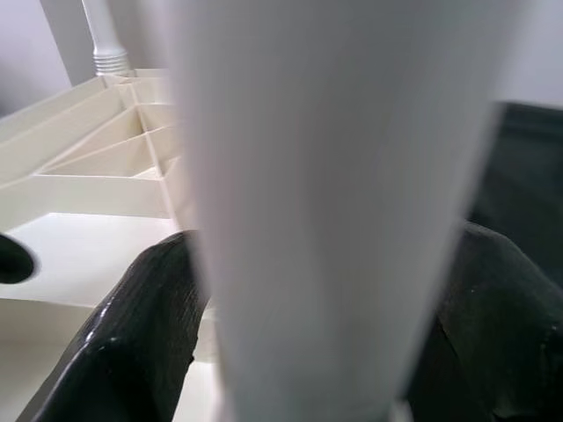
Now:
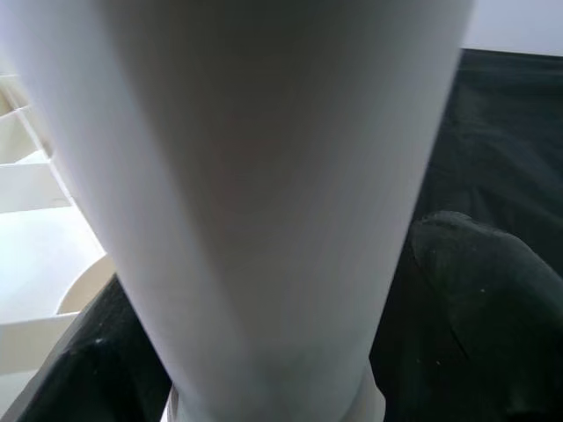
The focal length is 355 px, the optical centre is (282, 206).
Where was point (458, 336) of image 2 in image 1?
on the gripper
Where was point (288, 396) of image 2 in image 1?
out of view
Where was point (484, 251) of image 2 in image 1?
on the gripper
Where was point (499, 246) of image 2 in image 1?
on the gripper
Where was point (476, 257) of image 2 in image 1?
on the gripper
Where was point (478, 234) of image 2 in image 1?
on the gripper
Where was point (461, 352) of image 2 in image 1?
on the gripper
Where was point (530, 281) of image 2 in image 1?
on the gripper
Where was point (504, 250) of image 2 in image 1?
on the gripper
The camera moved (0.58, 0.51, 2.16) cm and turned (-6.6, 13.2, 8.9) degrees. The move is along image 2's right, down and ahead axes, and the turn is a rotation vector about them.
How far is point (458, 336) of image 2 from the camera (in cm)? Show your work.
In image 1: it moves with the camera, so can't triangulate
Depth by eye ≈ 7.3 cm
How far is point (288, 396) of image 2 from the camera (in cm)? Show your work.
In image 1: out of view, so can't triangulate
Depth by eye ≈ 6.1 cm
